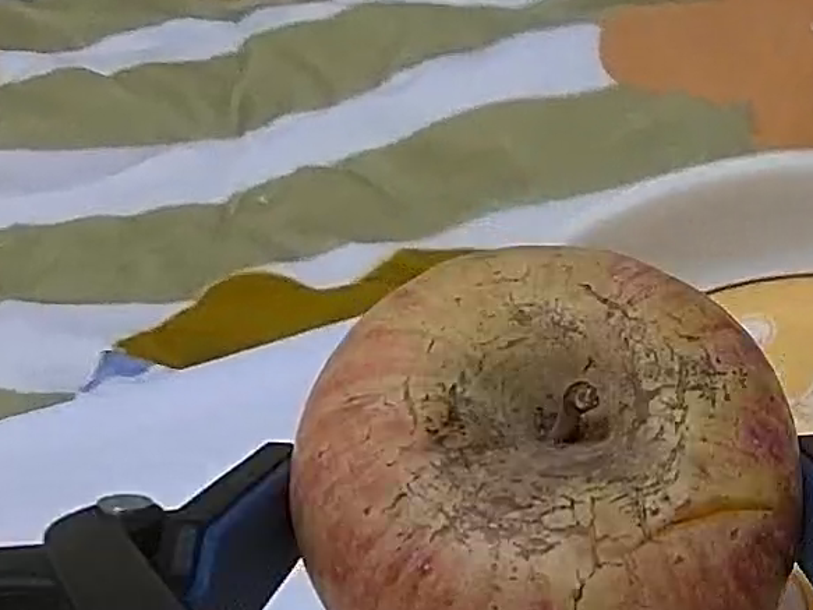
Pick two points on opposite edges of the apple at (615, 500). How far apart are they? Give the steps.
Physical size: about 6.2 cm
Edges: (291, 492), (801, 506)
Size in pixels = sqrt((801 - 291)^2 + (506 - 492)^2) = 510 px
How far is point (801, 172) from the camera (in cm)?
24.7
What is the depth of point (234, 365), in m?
0.29
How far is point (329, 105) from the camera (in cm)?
63.7
